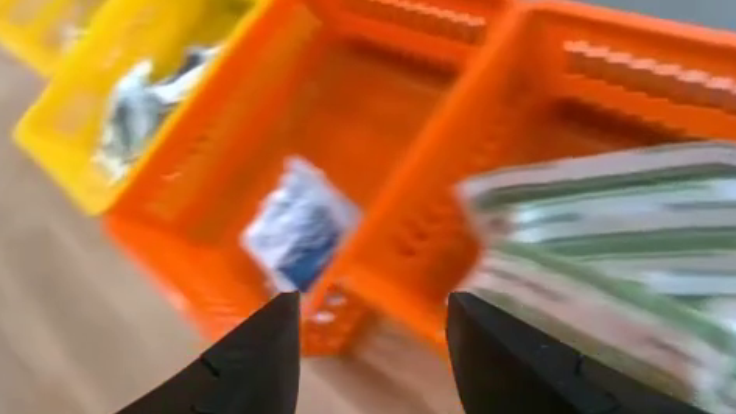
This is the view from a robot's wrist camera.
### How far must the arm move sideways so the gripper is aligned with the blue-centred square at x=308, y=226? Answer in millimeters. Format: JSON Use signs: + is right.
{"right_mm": -21}

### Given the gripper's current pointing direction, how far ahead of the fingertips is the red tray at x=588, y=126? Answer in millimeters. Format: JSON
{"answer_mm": 94}

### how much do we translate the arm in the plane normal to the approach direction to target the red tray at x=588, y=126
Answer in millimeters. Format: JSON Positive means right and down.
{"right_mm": 86, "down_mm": -24}

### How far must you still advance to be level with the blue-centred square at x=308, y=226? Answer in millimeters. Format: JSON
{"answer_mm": 103}

